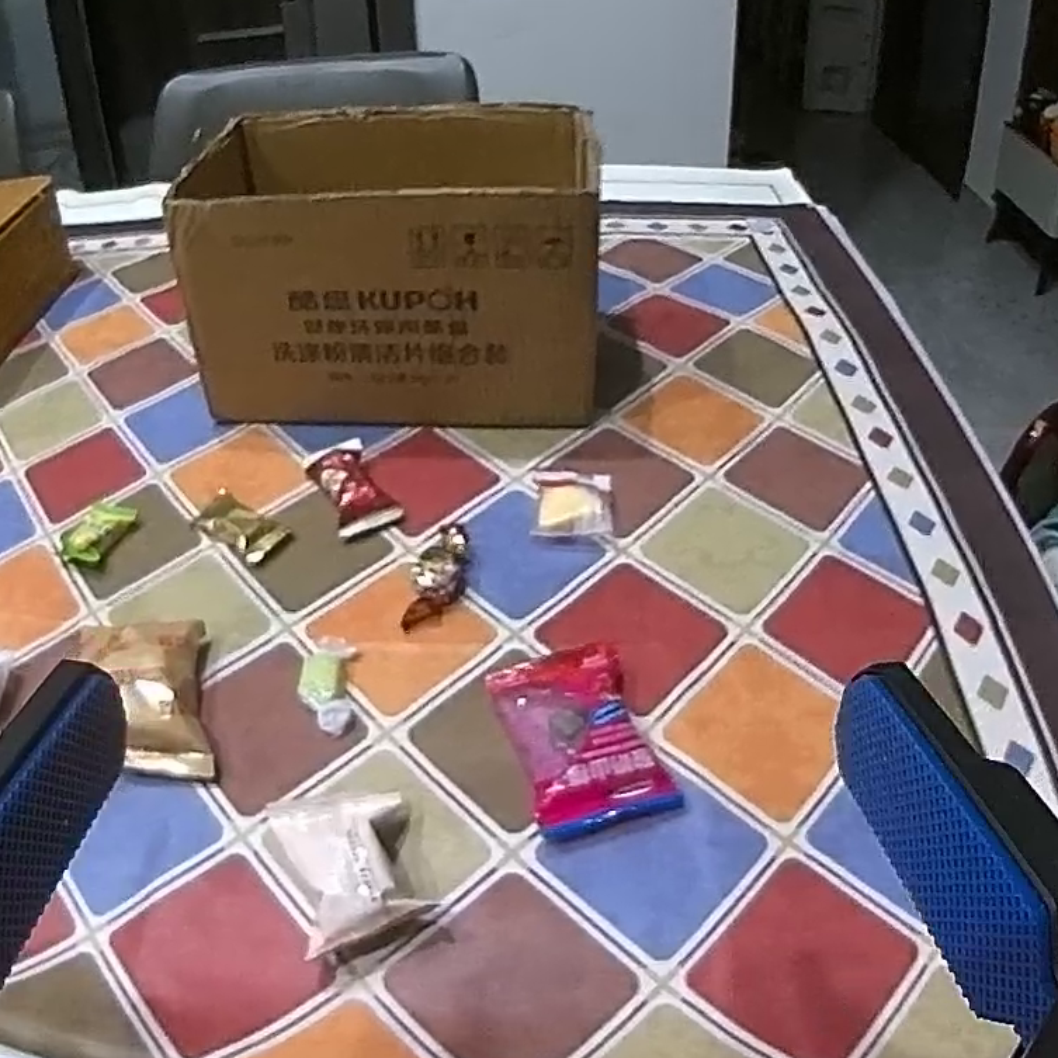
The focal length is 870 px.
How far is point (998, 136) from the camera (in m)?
2.320
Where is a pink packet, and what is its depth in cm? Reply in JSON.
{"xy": [558, 706], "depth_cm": 33.1}
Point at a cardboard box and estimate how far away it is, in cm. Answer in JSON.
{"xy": [371, 262], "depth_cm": 44.6}
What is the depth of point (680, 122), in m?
1.582
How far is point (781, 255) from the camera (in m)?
0.690
